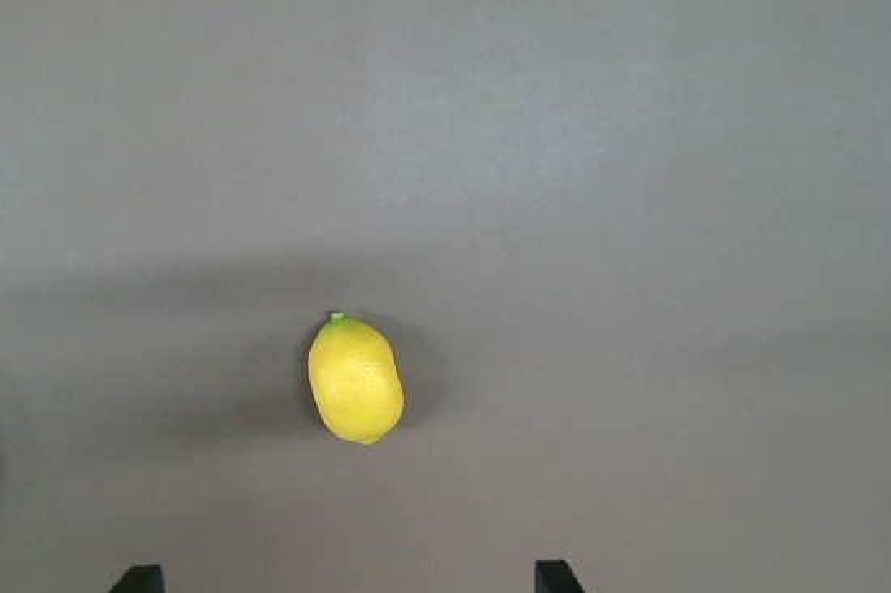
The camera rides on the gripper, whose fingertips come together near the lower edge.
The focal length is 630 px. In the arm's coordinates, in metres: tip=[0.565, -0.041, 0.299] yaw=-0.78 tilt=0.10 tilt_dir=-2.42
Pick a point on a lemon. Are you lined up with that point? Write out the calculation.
Lemon: at (354, 380)
Where the gripper would land: (375, 348)
Offset right in the picture ~ -0.014 m
Offset up in the picture ~ -0.020 m
Picture right, in the arm's axes = (cos(yaw), sin(yaw)) = (cos(-0.78), sin(-0.78)) = (0.711, -0.703)
Picture up, in the arm's axes = (-sin(yaw), cos(yaw)) = (0.703, 0.711)
Move = offset right * picture right + offset up * picture up = -0.014 * (0.711, -0.703) + (-0.020) * (0.703, 0.711) = (-0.024, -0.004) m
Goal = tip + move = (0.565, -0.041) + (-0.024, -0.004) = (0.541, -0.045) m
Length of the move = sqrt((-0.024)**2 + (-0.004)**2) = 0.024 m
Lined up (within 0.02 m)? 0.024 >= 0.02, so no
